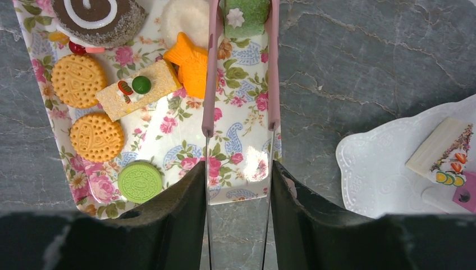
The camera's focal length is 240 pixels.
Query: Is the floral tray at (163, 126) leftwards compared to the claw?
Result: Yes.
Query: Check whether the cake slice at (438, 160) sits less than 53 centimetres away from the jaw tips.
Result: Yes.
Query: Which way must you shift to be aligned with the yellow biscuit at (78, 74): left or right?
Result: Left.
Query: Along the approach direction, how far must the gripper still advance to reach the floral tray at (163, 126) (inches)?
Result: Approximately 3.2 inches.
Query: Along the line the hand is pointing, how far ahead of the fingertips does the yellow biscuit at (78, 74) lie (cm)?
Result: Approximately 9.5 centimetres.
